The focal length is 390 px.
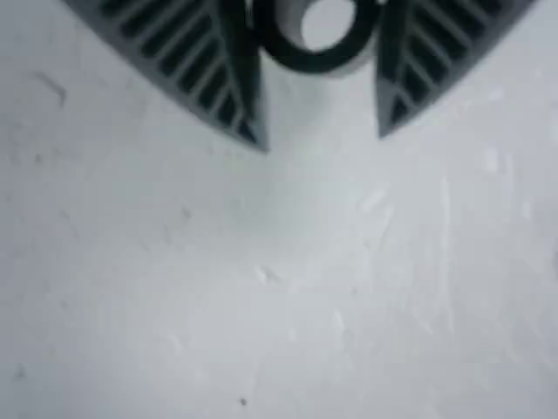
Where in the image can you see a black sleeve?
[315, 36]

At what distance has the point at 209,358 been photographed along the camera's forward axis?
0.586ft
